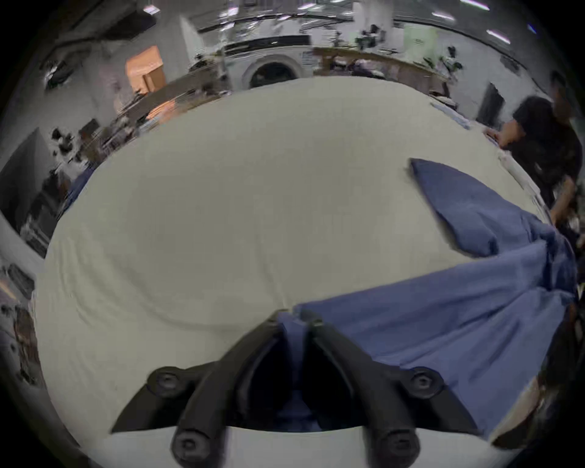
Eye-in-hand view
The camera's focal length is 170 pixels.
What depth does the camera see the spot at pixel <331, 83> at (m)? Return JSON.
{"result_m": 0.472}

